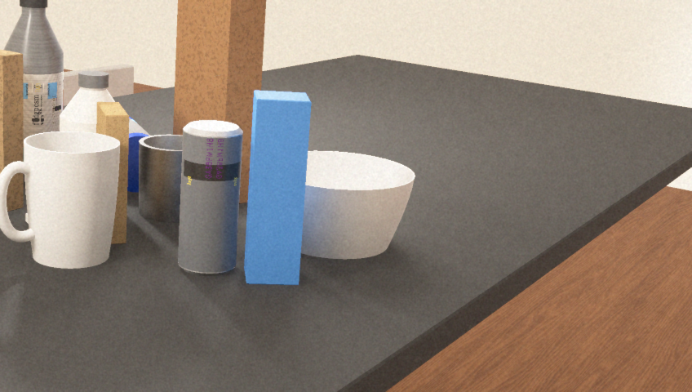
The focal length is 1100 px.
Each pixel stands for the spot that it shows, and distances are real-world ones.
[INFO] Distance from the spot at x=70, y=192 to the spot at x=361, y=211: 10.6 inches
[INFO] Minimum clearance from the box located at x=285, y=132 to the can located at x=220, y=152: 0.3 inches
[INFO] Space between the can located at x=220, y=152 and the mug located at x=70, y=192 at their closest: 2.3 inches
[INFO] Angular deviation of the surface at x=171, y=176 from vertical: 1 degree
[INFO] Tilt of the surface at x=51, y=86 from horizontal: 90 degrees
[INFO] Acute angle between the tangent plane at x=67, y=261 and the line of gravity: 8 degrees
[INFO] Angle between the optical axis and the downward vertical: 75 degrees
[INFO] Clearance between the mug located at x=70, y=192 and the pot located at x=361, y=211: 5.7 inches
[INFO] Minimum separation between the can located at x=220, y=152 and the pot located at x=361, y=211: 2.2 inches
